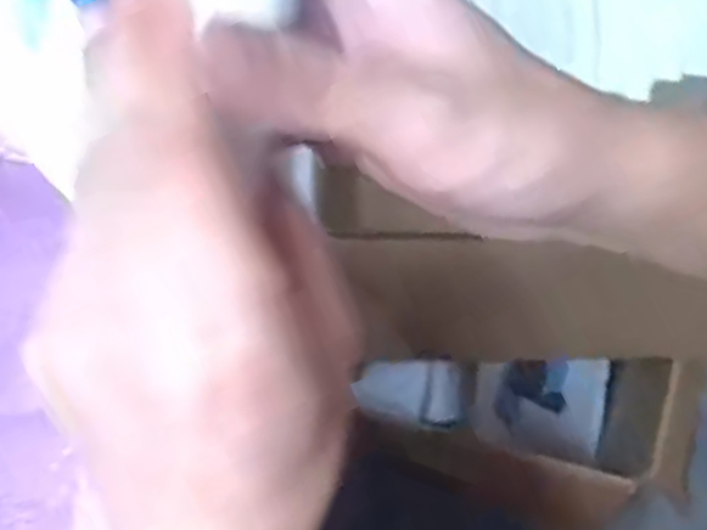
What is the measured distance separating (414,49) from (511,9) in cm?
57.0

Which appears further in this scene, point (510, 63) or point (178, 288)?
point (510, 63)

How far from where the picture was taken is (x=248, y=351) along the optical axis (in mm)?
203

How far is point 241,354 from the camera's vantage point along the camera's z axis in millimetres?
202

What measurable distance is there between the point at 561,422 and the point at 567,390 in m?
0.04

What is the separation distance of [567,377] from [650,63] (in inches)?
15.23

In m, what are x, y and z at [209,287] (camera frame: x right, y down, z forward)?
(-0.032, 0.005, 0.197)

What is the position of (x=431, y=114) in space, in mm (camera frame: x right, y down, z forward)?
(18, -34, 201)

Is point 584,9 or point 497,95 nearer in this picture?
point 497,95

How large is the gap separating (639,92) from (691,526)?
24.21 inches

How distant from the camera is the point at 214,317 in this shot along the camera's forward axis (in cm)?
19.8

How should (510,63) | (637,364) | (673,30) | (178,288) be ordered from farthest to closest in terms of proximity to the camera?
(637,364) → (673,30) → (510,63) → (178,288)

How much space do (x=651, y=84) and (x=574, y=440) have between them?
0.43 meters

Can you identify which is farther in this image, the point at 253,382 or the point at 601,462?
the point at 601,462

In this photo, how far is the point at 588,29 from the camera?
2.431 ft

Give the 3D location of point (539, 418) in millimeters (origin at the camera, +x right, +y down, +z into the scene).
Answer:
(206, 170, 974)

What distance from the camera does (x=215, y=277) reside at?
198 mm

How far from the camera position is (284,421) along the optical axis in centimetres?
21.8

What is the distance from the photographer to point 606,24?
2.428 ft

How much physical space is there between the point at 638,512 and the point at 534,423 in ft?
0.76

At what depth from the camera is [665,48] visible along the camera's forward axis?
0.73 m

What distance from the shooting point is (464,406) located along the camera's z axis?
94.7 centimetres

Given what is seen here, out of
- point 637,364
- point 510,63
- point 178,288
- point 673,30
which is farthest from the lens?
point 637,364
